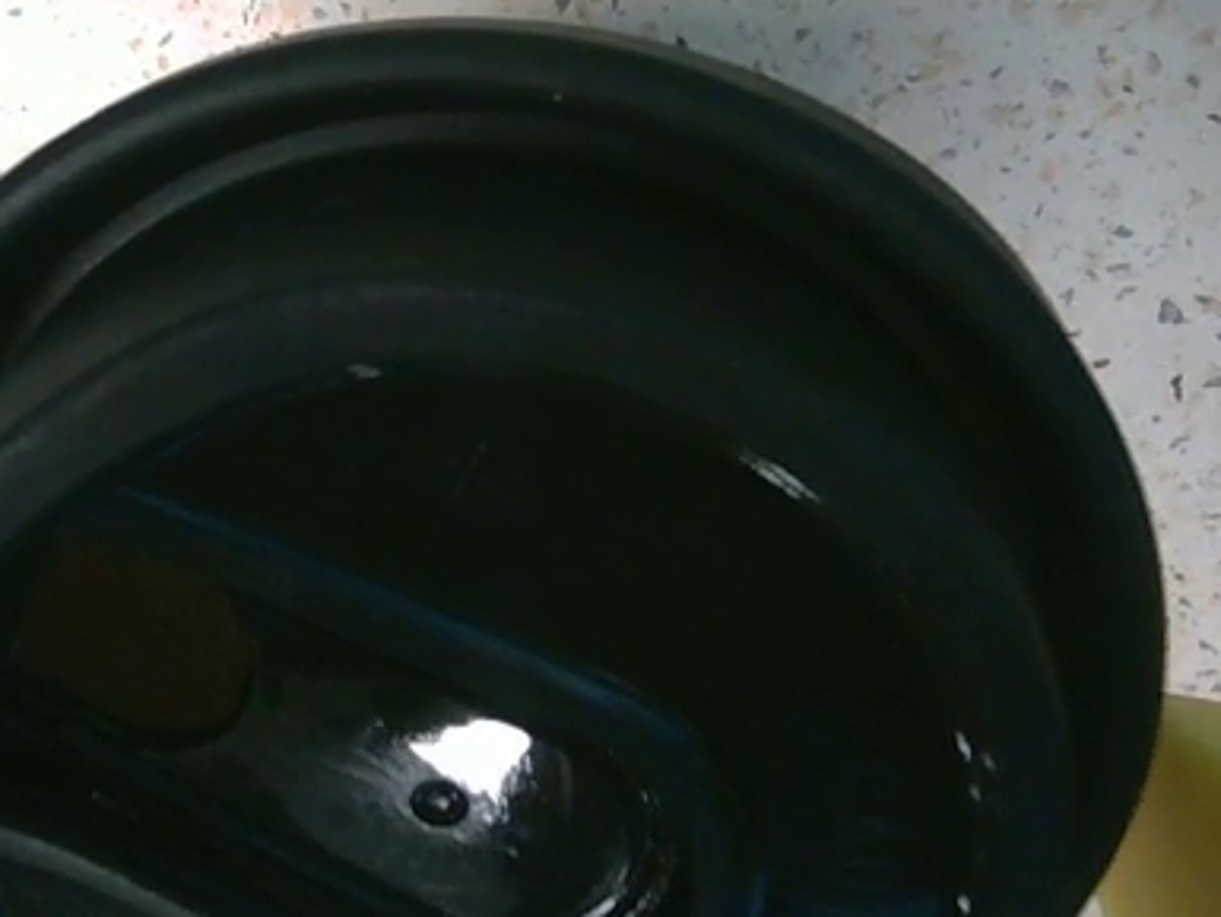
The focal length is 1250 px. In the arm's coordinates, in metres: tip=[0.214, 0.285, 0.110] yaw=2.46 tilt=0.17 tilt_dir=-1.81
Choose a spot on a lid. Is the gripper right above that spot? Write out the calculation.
Lid: at (467, 569)
Going straight down, the gripper lands at: (457, 756)
Offset right in the image ≈ 0.002 m
Offset up in the image ≈ 0.028 m
Image right, in the arm's axes = (cos(yaw), sin(yaw)) = (cos(2.46), sin(2.46)) = (-0.777, 0.630)
Image up, in the arm's axes = (-sin(yaw), cos(yaw)) = (-0.630, -0.777)
Move = offset right * image right + offset up * image up = 0.002 * (-0.777, 0.630) + 0.028 * (-0.630, -0.777) = (-0.019, -0.020) m
New position = tip + move = (0.214, 0.285) + (-0.019, -0.020) = (0.195, 0.265) m
Length of the move = sqrt((-0.019)^2 + (-0.020)^2) = 0.028 m
Lined up (within 0.02 m)? 0.028 >= 0.02, so no
